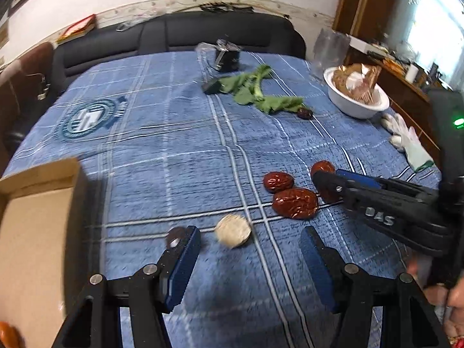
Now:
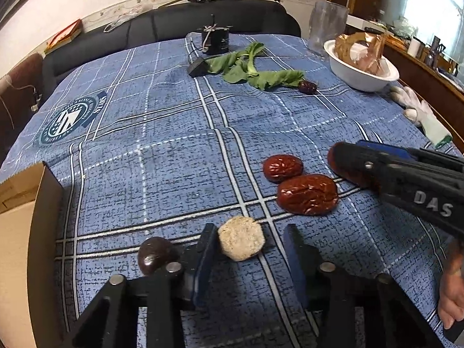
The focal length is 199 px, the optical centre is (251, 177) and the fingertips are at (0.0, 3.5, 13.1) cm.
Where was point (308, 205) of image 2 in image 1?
[295, 211]
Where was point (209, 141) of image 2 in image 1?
[222, 156]
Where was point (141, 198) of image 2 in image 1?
[166, 197]
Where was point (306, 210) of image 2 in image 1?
[293, 214]
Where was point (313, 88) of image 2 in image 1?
[310, 114]
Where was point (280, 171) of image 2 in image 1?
[276, 184]
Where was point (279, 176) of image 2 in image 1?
[275, 188]
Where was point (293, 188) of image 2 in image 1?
[284, 197]
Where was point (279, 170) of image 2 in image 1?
[275, 184]
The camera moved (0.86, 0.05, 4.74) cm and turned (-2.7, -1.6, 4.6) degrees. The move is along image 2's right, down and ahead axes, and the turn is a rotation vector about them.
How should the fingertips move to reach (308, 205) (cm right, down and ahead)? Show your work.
In image 1: (295, 211)
Lens distortion: small
Corrected for the turn = (295, 211) rotated by (2.7, 1.6, -4.6) degrees = (303, 198)
Shift in y = 198 - 205 = -7 px, too small to triangulate
Estimated depth ≈ 12.9 cm
Right of the camera ≈ 3.9 cm
Down from the camera ≈ 1.9 cm
From the fingertips = (right, down, depth) - fingertips = (3.9, 1.9, 12.9) - (0.0, 3.5, 13.1) = (3.9, -1.6, -0.2) cm
Between the fingers? maybe
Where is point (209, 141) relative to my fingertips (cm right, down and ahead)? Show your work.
In image 1: (222, 156)
Lens distortion: small
Corrected for the turn = (222, 156) rotated by (2.7, 1.6, -4.6) degrees = (226, 149)
Shift in x = 226 - 209 = 17 px
Pixels from centre = 226 - 251 = -25 px
Depth = (focal length × move right - pixels from centre × move ahead) / shift = (199 × 0.86 - (-25) × 4.74) / 17 = (171.14 - (-118.5)) / 17 = 289.64 / 17 = 17.0 cm
Right of the camera ≈ -3.7 cm
Down from the camera ≈ -3.2 cm
From the fingertips = (right, down, depth) - fingertips = (-3.7, -3.2, 17.0) - (0.0, 3.5, 13.1) = (-3.7, -6.7, 3.9) cm
Between the fingers? no
